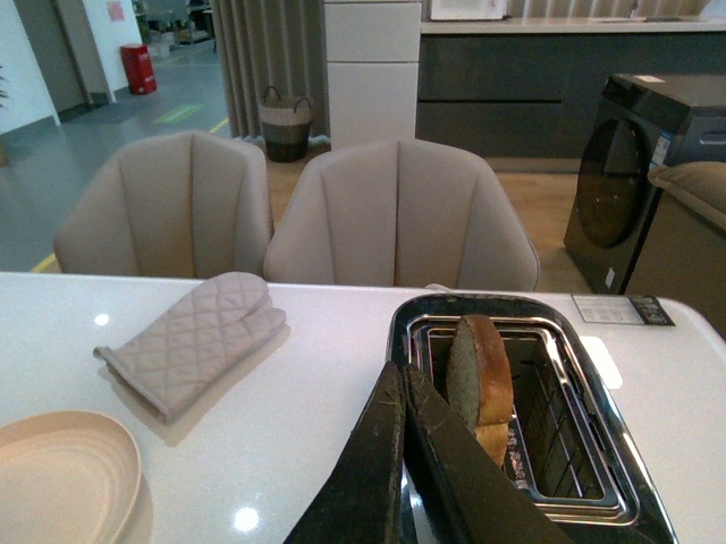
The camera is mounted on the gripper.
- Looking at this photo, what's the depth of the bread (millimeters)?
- ~266 mm.
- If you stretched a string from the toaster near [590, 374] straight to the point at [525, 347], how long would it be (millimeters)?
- ~57 mm.
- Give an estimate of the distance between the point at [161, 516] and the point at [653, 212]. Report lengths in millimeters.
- ~1800 mm.
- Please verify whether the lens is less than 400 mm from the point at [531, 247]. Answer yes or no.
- No.
